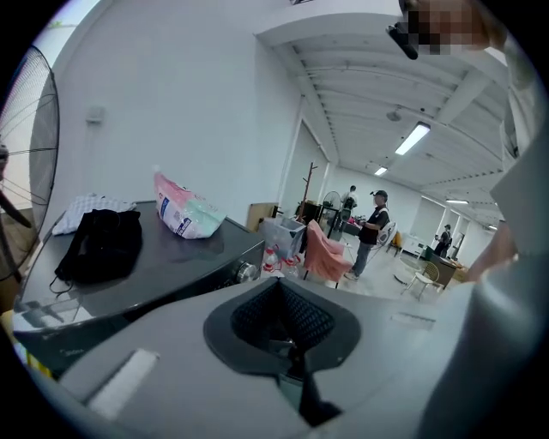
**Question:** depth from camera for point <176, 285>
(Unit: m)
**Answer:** about 0.16 meters

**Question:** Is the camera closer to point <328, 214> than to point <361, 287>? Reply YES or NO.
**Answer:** NO

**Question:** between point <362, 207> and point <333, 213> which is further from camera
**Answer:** point <362, 207>

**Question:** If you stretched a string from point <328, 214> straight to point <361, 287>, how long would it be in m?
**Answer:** about 1.67 meters

